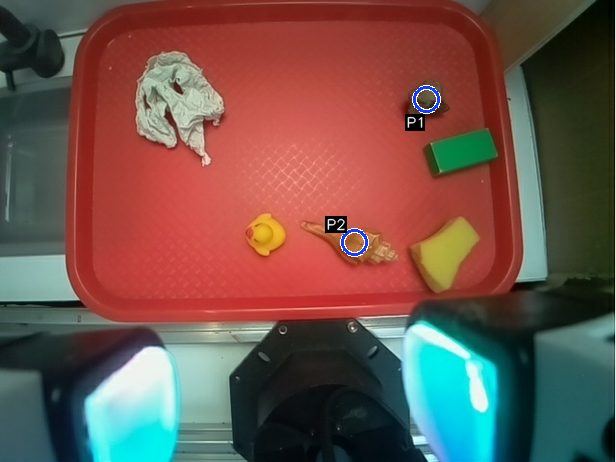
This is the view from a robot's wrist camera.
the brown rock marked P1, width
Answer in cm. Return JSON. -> {"result_cm": 3.2}
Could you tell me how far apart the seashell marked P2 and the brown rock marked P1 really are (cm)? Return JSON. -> {"result_cm": 14.0}
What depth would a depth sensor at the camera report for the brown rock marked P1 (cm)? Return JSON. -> {"result_cm": 27.1}
